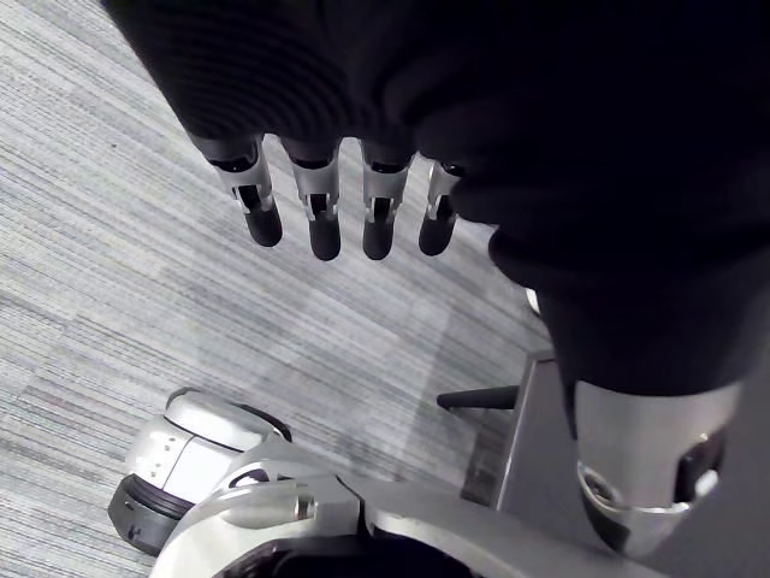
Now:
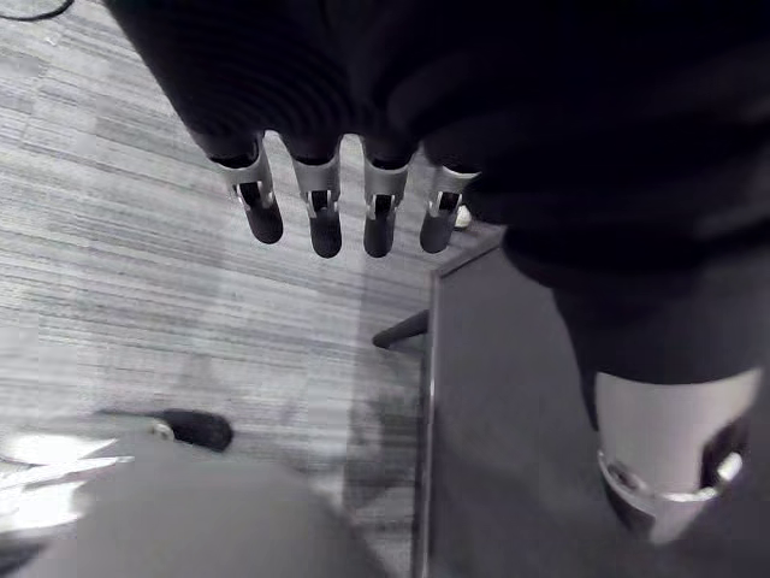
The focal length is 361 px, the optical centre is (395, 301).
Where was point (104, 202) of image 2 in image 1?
hidden
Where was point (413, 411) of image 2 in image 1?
[459, 480]
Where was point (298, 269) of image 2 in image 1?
[388, 312]
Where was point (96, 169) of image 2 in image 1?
hidden
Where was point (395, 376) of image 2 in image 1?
[448, 439]
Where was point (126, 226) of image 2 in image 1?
hidden
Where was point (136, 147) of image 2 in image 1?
[288, 173]
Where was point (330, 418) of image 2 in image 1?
[379, 461]
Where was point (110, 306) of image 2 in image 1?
[227, 300]
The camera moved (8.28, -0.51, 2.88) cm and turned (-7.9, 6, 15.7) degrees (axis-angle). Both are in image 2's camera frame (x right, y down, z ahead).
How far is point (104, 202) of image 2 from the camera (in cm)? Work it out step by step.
In image 1: hidden, so can't triangulate
Estimated depth ≈ 55.2 cm
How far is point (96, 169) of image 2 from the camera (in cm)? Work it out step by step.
In image 1: hidden, so can't triangulate
Estimated depth ≈ 55.7 cm
